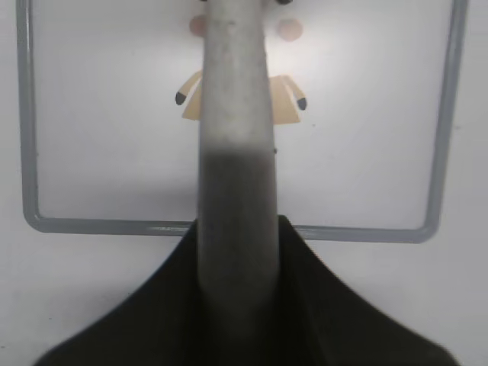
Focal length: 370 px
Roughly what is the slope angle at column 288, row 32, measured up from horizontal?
about 0 degrees

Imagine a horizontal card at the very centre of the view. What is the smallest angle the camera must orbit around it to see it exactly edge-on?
about 77 degrees

